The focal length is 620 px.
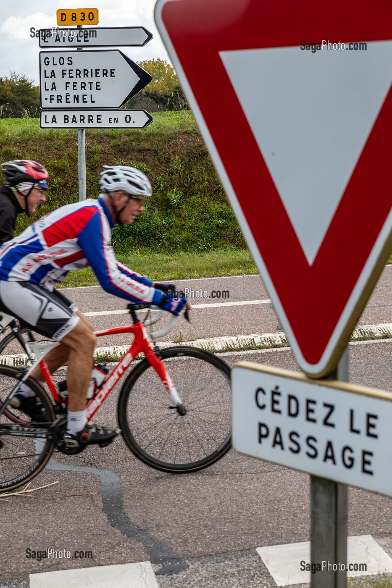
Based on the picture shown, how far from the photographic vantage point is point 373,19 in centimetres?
107

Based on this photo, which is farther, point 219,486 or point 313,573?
point 219,486

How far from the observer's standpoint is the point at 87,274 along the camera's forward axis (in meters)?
12.4

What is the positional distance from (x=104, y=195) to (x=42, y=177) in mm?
1679

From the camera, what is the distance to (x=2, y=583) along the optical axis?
3062 mm

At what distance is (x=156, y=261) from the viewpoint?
1408 cm

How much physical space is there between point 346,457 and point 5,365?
123 inches

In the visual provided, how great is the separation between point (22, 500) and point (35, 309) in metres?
1.23

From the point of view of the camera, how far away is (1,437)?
4254mm

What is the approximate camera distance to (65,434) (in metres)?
3.98

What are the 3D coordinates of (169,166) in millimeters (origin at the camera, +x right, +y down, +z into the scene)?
(-766, -3736, 18344)

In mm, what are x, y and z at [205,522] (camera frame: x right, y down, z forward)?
(53, 1321, 3609)

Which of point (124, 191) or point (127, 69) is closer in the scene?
point (124, 191)

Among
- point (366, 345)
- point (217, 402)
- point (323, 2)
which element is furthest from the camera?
point (366, 345)

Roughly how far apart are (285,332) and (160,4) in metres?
0.77

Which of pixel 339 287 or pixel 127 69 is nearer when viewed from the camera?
pixel 339 287

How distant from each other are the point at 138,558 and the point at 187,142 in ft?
55.6

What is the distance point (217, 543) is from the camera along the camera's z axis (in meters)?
3.37

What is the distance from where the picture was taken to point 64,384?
4.08 meters

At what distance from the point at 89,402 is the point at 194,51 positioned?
3066mm

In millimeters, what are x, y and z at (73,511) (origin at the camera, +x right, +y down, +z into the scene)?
(-743, 1317, 3779)

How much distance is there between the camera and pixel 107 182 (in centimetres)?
386

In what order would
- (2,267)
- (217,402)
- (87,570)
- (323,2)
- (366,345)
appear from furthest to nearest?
(366,345) → (217,402) → (2,267) → (87,570) → (323,2)
